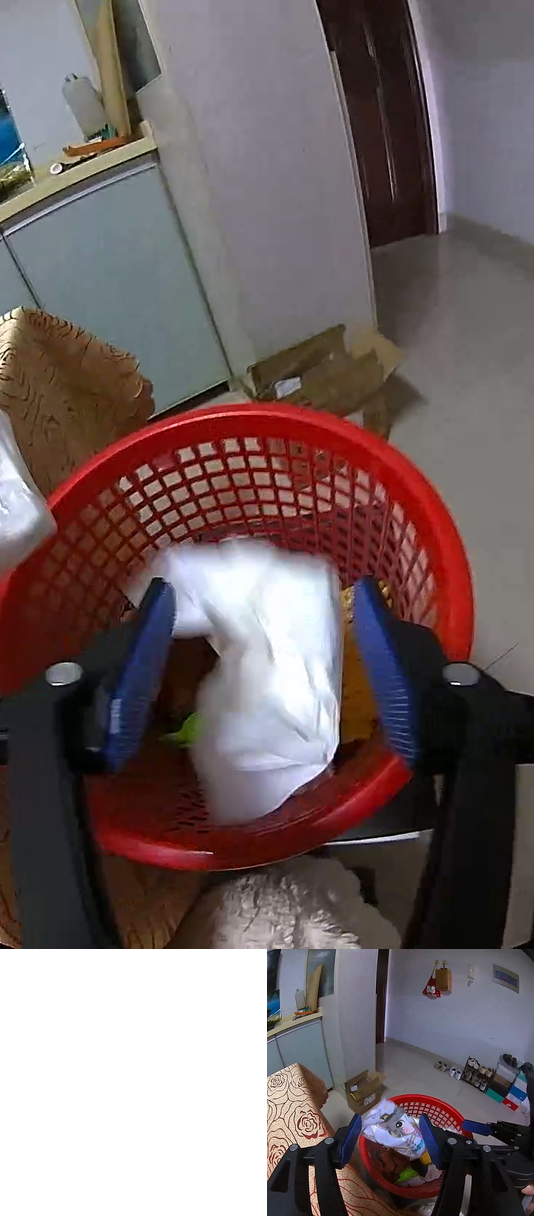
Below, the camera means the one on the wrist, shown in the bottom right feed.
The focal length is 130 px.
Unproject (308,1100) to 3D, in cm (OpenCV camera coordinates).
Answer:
(-19.1, 3.8, 21.1)

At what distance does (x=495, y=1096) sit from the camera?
1.284 metres

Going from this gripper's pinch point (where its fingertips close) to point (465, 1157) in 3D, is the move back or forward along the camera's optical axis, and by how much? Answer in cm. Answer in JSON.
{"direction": "back", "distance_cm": 6.7}

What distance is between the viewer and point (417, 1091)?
4.290 ft

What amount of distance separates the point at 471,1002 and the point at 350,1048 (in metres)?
1.526

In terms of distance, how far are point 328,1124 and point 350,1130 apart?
15.5 cm

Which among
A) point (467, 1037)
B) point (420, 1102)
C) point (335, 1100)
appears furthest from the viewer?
point (467, 1037)

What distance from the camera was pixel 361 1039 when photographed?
84.6 centimetres

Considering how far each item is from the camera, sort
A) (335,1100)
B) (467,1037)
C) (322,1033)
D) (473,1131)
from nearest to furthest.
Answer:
(473,1131) < (322,1033) < (335,1100) < (467,1037)

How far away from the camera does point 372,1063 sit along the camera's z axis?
3.539 ft

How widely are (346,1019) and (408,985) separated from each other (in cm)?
146.9

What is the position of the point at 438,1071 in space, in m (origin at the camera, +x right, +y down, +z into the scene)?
(0.520, -0.152, 1.661)

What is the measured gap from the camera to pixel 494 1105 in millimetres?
1236

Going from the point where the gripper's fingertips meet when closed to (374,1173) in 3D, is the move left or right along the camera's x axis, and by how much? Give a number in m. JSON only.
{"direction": "left", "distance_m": 0.021}

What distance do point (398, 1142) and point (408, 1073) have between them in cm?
143.9

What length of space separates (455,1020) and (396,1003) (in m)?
1.004

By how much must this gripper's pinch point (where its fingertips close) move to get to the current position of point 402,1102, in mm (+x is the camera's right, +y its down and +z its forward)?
(15, 5, 137)

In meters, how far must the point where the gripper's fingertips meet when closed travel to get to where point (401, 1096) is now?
0.134

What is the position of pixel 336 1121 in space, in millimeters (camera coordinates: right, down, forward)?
(-520, 318, 909)

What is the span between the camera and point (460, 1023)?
4.671 ft

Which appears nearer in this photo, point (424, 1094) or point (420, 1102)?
point (420, 1102)

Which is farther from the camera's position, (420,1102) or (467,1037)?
(467,1037)

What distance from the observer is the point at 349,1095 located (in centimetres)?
90.3

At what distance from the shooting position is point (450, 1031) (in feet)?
5.170

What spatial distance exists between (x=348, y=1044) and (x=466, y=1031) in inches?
57.54

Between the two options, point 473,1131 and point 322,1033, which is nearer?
point 473,1131

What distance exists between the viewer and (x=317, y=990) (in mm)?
577
